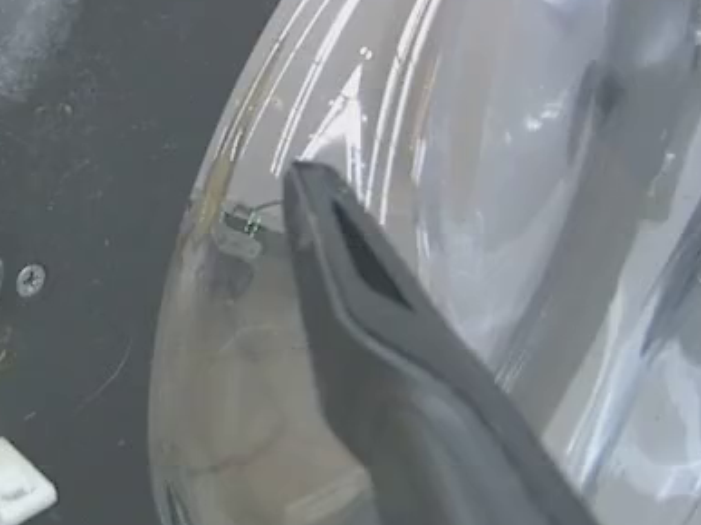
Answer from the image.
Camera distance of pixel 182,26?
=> approximately 195 mm
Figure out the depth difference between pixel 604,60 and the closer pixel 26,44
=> approximately 110 mm
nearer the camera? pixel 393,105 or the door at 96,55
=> the door at 96,55
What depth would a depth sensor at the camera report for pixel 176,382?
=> approximately 236 mm
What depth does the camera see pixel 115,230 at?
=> approximately 203 mm
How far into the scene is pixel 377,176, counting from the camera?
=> approximately 227 mm
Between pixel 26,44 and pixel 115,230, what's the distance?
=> approximately 53 mm
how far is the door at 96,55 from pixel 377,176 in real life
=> approximately 79 mm
